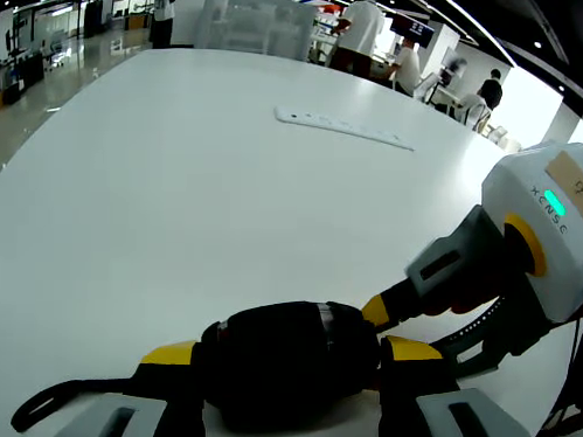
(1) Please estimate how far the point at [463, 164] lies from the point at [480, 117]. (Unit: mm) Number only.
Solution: 3432
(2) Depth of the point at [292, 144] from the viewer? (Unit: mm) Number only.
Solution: 326
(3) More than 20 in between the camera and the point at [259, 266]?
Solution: no
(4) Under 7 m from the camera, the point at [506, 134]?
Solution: yes
